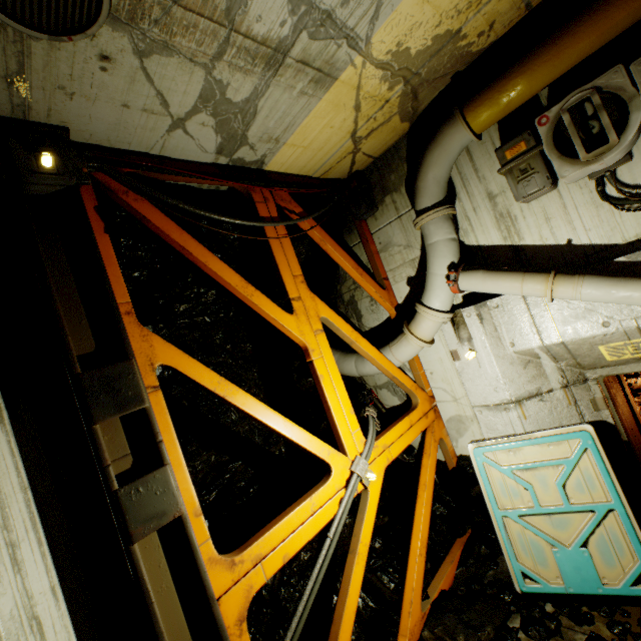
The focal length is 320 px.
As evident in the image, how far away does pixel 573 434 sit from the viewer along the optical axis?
430cm

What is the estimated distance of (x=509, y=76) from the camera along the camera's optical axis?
151 inches

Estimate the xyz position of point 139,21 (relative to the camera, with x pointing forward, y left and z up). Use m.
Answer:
(2.48, 1.40, 2.32)

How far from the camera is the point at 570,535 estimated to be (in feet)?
13.9

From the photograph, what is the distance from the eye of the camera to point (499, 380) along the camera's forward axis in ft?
16.1

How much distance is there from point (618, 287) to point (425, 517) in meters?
4.14

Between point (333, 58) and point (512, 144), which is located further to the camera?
point (512, 144)

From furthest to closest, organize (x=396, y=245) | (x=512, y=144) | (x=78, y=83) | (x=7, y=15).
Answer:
1. (x=396, y=245)
2. (x=512, y=144)
3. (x=78, y=83)
4. (x=7, y=15)

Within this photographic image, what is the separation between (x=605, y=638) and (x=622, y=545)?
1.03 m

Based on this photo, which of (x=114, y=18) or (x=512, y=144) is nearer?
(x=114, y=18)

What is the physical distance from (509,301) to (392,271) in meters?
2.19

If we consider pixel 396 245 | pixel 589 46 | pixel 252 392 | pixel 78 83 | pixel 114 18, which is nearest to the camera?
pixel 114 18

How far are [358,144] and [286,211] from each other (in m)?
1.61

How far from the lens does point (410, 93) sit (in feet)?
14.7

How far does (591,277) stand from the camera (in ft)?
12.4

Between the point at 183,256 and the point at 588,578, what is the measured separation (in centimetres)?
663

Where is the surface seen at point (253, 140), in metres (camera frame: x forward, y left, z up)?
(4.27, 0.89, 2.39)

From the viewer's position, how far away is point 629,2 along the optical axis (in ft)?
10.2

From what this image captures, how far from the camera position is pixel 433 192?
4.78m

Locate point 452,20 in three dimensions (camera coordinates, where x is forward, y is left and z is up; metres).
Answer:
(3.54, -1.45, 3.31)

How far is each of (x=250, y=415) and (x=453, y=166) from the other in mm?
4794

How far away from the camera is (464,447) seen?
600 cm

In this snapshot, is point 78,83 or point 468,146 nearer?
point 78,83
